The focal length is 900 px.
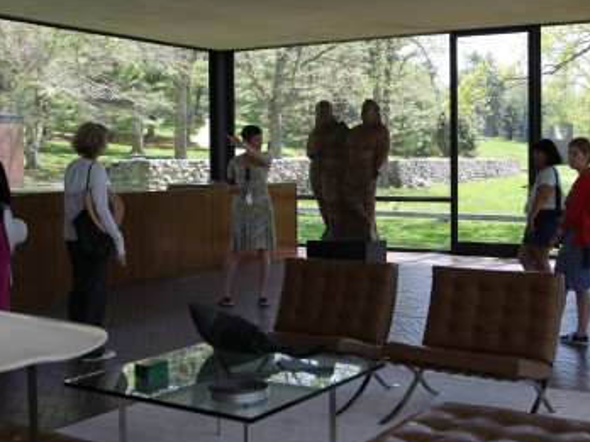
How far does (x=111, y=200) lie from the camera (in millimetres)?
6845

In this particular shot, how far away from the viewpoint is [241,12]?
1116cm

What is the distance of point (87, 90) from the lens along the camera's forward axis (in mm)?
18024

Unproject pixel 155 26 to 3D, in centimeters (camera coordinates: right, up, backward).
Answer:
(-187, 261, -1224)

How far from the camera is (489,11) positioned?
11.1 m

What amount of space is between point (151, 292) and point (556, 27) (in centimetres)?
728

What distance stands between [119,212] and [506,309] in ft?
10.2

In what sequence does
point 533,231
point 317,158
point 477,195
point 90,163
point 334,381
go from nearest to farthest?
point 334,381 < point 90,163 < point 533,231 < point 317,158 < point 477,195

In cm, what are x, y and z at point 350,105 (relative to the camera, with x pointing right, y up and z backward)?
(112, 233, -1828)

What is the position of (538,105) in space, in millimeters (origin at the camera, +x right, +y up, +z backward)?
(3422, 1623, -12584)

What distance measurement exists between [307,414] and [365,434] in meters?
0.50

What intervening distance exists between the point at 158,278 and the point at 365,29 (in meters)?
4.54

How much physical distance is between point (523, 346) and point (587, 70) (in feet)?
32.7

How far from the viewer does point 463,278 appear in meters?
5.23

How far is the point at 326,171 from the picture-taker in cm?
930

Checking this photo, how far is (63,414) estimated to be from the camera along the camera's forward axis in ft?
17.7

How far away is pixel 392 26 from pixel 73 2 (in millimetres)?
4203

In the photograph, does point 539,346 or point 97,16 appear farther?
point 97,16

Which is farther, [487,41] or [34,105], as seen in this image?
[34,105]

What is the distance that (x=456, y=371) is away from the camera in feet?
15.9

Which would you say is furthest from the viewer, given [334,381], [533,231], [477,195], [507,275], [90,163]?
[477,195]

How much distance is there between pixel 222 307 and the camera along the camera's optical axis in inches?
353

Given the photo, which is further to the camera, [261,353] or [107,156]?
[107,156]
